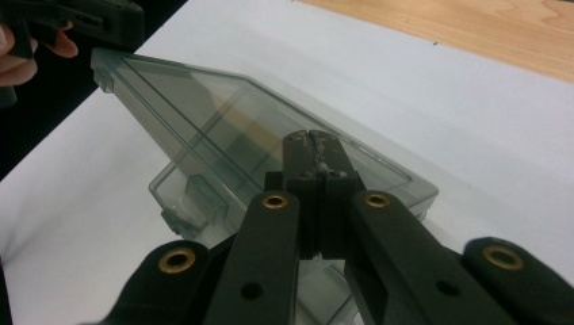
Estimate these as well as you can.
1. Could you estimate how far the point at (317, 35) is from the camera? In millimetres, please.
339 millimetres
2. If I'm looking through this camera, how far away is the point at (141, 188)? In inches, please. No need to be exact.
13 inches
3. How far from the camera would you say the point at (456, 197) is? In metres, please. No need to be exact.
0.21 metres
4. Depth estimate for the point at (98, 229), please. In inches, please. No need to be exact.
13 inches
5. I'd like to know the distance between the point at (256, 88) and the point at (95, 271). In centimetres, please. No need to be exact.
26 centimetres
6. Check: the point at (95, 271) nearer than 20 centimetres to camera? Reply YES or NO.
NO
